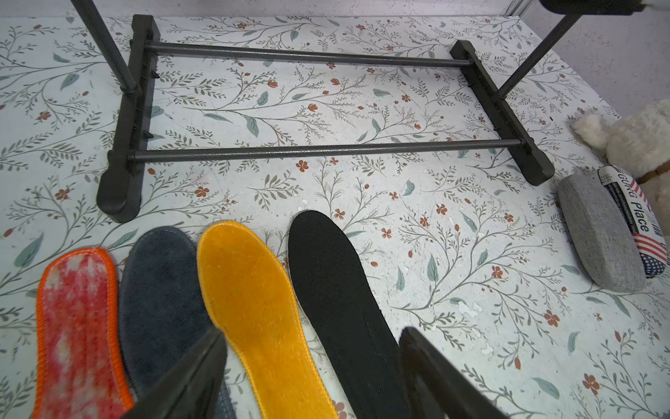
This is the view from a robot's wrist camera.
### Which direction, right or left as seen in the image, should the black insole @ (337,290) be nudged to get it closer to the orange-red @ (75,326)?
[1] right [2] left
[2] left

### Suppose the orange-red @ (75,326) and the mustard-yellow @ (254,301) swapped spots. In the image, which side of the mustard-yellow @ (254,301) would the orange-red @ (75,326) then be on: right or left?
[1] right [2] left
[1] right

